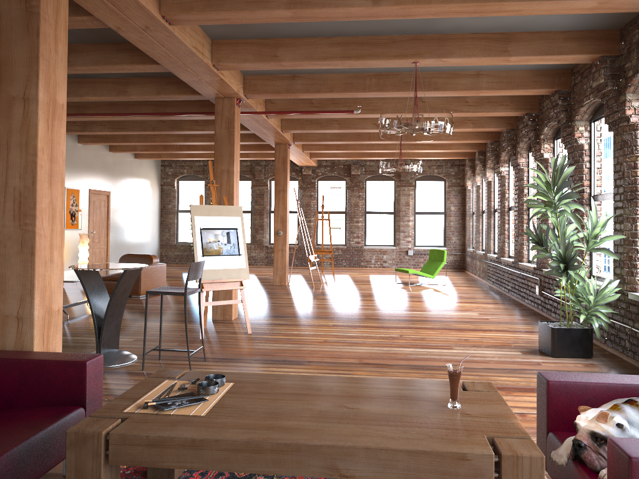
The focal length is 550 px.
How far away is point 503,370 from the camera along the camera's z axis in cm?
514

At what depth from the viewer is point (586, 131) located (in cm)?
703

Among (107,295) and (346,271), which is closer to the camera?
(107,295)

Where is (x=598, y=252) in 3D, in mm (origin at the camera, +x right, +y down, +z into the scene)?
(3416, 477, 6761)

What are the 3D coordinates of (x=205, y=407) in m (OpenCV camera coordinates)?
(-0.49, 0.83, 2.36)

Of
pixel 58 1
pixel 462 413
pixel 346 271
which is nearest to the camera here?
pixel 462 413

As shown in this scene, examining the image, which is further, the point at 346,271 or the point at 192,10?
the point at 346,271

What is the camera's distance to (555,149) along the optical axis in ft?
27.7

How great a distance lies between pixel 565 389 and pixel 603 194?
4709mm

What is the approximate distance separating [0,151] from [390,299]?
7.68m

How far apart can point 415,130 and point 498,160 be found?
648 cm

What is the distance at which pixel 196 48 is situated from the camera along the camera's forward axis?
569 cm

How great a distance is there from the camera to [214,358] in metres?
5.46

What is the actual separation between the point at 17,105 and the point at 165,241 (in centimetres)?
1444

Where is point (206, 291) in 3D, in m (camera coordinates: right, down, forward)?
(-1.43, 0.99, 7.03)

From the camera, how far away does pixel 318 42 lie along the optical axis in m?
6.05

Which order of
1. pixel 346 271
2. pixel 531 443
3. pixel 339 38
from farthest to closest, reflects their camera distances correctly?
pixel 346 271, pixel 339 38, pixel 531 443

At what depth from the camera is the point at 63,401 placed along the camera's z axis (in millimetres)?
2958

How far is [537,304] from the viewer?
8.79 meters

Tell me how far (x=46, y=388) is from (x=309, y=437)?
171 cm

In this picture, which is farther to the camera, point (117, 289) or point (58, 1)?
point (117, 289)

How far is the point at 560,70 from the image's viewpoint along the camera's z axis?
718 centimetres

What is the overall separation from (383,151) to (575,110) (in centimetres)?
660
